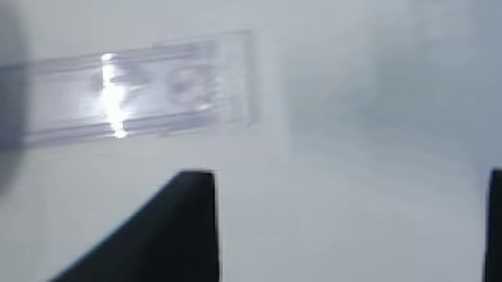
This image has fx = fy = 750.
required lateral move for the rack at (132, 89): left
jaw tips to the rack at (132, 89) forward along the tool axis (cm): 17.2
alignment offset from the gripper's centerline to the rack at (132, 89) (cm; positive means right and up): -8.7, -5.1
